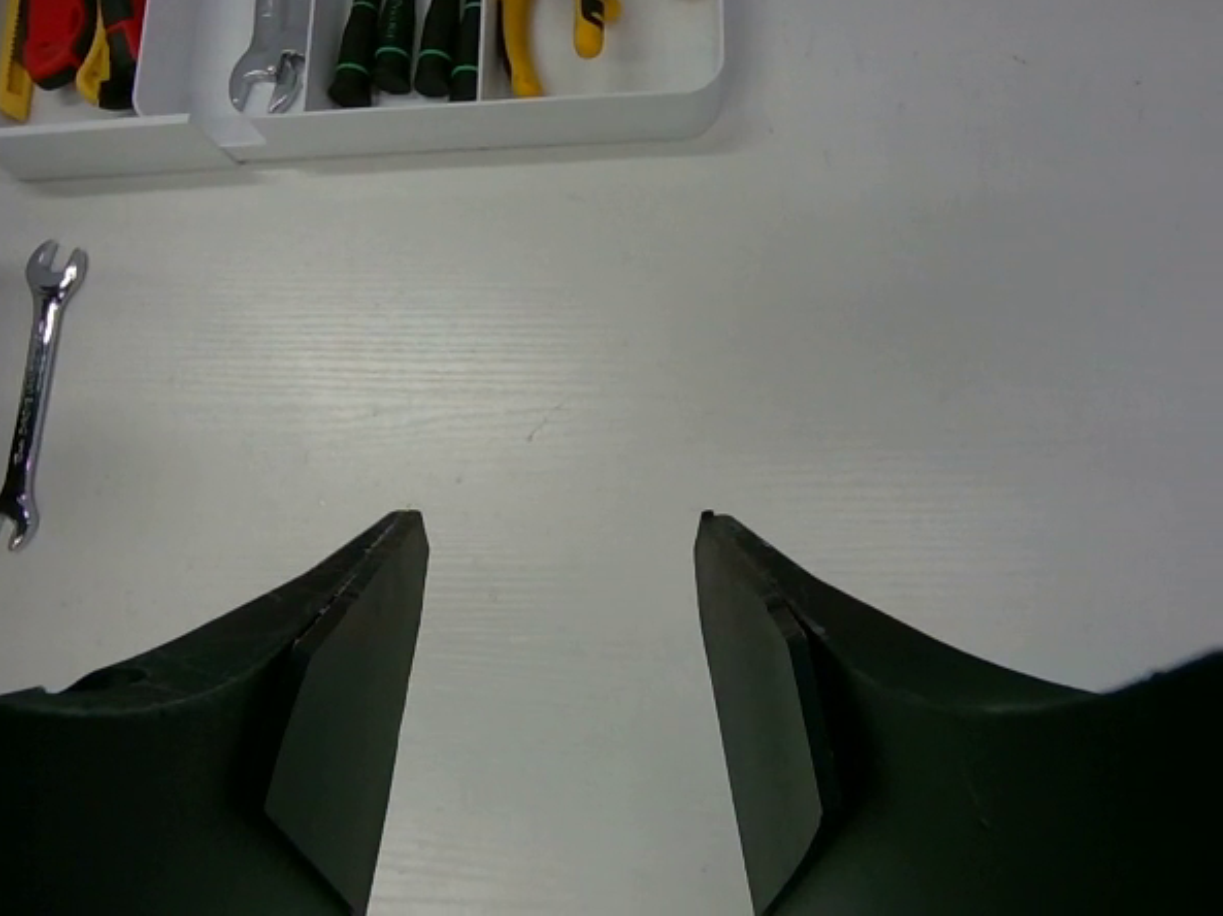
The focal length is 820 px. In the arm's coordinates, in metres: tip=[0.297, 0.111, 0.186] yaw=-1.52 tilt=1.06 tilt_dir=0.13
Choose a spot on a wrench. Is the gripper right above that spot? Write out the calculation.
Wrench: at (52, 285)
Where the gripper would land: (630, 558)
Offset right in the picture ≈ -0.278 m
Offset up in the picture ≈ 0.132 m
Picture right, in the arm's axes = (cos(yaw), sin(yaw)) = (cos(-1.52), sin(-1.52)) = (0.051, -0.999)
Picture up, in the arm's axes = (-sin(yaw), cos(yaw)) = (0.999, 0.051)
Move = offset right * picture right + offset up * picture up = -0.278 * (0.051, -0.999) + 0.132 * (0.999, 0.051) = (0.118, 0.284) m
New position = tip + move = (0.297, 0.111) + (0.118, 0.284) = (0.415, 0.395) m
Distance to move = sqrt(0.118^2 + 0.284^2) = 0.308 m
Lined up (within 0.02 m)? 0.308 >= 0.02, so no
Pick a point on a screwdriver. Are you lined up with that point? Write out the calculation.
Screwdriver: at (401, 3)
Where the gripper would land: (630, 558)
Offset right in the picture ≈ -0.100 m
Offset up in the picture ≈ 0.256 m
Picture right, in the arm's axes = (cos(yaw), sin(yaw)) = (cos(-1.52), sin(-1.52)) = (0.051, -0.999)
Picture up, in the arm's axes = (-sin(yaw), cos(yaw)) = (0.999, 0.051)
Move = offset right * picture right + offset up * picture up = -0.100 * (0.051, -0.999) + 0.256 * (0.999, 0.051) = (0.251, 0.113) m
New position = tip + move = (0.297, 0.111) + (0.251, 0.113) = (0.548, 0.224) m
Distance to move = sqrt(0.251^2 + 0.113^2) = 0.275 m
Lined up (within 0.02 m)? 0.275 >= 0.02, so no
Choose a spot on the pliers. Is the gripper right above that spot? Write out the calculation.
Pliers: at (597, 3)
Where the gripper would land: (630, 558)
Offset right in the picture ≈ -0.005 m
Offset up in the picture ≈ 0.225 m
Picture right, in the arm's axes = (cos(yaw), sin(yaw)) = (cos(-1.52), sin(-1.52)) = (0.051, -0.999)
Picture up, in the arm's axes = (-sin(yaw), cos(yaw)) = (0.999, 0.051)
Move = offset right * picture right + offset up * picture up = -0.005 * (0.051, -0.999) + 0.225 * (0.999, 0.051) = (0.225, 0.016) m
New position = tip + move = (0.297, 0.111) + (0.225, 0.016) = (0.522, 0.127) m
Distance to move = sqrt(0.225^2 + 0.016^2) = 0.226 m
Lined up (within 0.02 m)? 0.226 >= 0.02, so no
